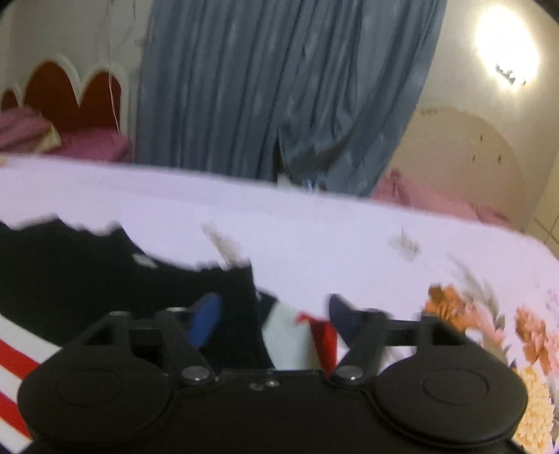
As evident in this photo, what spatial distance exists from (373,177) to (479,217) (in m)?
0.698

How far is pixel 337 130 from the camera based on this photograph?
109.8 centimetres

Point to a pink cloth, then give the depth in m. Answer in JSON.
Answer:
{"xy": [437, 199], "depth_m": 1.215}

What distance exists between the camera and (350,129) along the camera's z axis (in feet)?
3.584

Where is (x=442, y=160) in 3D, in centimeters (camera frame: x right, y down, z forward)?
(100.9, -47.1, 126.0)

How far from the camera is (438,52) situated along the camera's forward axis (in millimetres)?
930

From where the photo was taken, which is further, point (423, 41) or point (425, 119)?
point (425, 119)

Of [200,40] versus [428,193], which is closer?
[200,40]

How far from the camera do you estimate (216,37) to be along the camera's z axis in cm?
96.3

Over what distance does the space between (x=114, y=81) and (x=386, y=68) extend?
141.8cm

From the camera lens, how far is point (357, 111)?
104.7 cm

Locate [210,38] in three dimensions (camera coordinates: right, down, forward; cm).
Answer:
(-29.7, -97.1, 96.3)

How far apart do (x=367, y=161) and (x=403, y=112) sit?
0.320 metres

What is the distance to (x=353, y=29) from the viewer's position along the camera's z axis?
2.915ft

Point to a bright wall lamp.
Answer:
[503,52]

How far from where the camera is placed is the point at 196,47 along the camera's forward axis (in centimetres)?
98.1

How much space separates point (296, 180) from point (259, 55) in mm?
665

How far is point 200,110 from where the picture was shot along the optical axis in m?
1.160
